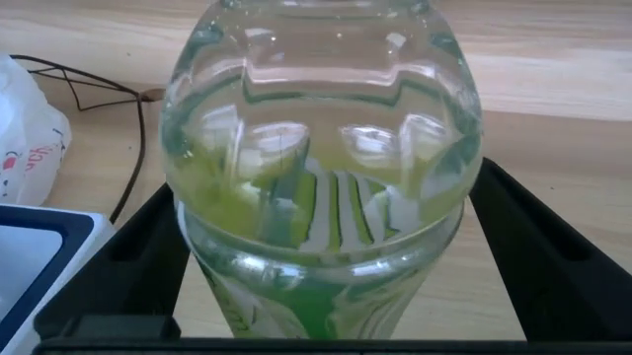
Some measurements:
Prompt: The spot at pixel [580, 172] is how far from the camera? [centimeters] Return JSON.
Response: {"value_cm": 33.0}

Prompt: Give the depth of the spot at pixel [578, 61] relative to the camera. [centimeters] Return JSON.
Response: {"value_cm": 37.8}

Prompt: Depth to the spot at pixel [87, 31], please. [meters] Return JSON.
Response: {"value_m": 0.482}

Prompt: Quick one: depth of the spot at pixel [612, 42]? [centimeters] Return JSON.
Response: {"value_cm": 36.1}

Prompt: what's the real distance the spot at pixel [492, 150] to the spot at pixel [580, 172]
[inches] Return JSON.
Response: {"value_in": 3.3}

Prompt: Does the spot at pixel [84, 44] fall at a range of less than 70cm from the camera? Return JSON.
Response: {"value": true}

